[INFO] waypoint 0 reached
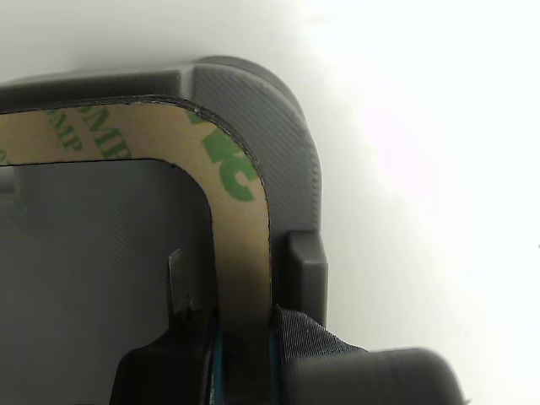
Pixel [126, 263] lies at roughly 158 millimeters from the camera.
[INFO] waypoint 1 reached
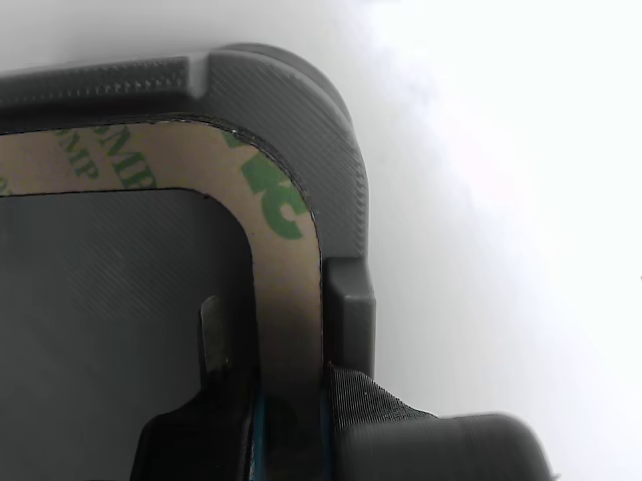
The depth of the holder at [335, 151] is 140 millimeters.
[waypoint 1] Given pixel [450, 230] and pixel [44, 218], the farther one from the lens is pixel [450, 230].
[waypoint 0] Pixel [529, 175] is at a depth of 203 millimeters.
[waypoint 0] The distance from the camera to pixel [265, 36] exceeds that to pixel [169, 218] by 32 millimeters.
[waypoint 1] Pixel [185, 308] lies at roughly 150 millimeters from the camera.
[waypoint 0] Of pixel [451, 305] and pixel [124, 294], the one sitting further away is pixel [451, 305].
